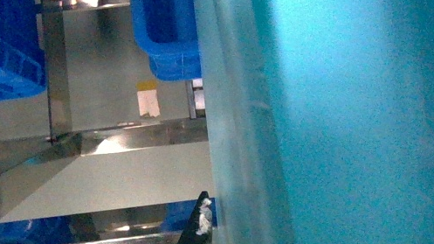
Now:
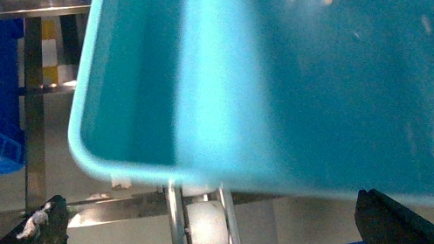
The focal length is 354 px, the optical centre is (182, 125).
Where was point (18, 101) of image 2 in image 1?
[35, 19]
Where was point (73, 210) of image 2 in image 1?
[101, 135]
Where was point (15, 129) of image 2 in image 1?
[33, 48]
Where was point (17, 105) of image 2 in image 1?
[34, 22]
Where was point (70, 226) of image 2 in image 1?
[97, 152]
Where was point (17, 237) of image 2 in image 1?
on the gripper
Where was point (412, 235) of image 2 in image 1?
on the gripper
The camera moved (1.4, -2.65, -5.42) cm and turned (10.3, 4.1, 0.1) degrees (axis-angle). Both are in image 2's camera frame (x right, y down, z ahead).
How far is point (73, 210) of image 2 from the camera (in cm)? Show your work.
Same point in image 1: (101, 135)
Lens distortion: small
With the camera's turn undone = (101, 135) rotated by (-10.3, -4.1, -0.1) degrees = (72, 201)
Shift in y = 201 - 210 = -9 px, too small to triangulate
Depth ≈ 58.5 cm
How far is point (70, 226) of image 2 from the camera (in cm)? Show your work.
Same point in image 1: (97, 152)
Lens distortion: small
With the camera's turn undone = (97, 152) rotated by (-10.3, -4.1, -0.1) degrees = (67, 219)
Shift in y = 219 - 226 = -7 px, too small to triangulate
Depth ≈ 57.9 cm
